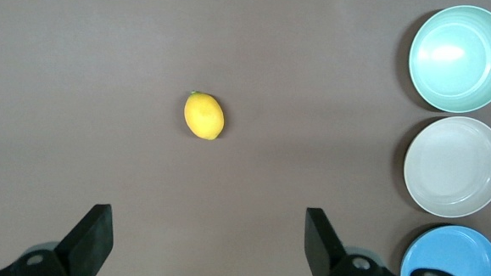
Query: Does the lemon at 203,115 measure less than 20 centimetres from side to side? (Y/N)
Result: Y.
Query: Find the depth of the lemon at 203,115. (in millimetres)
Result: 578 millimetres.
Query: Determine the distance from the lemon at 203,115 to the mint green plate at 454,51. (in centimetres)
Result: 49.0 centimetres.
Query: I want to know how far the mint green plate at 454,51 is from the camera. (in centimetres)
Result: 62.2 centimetres.
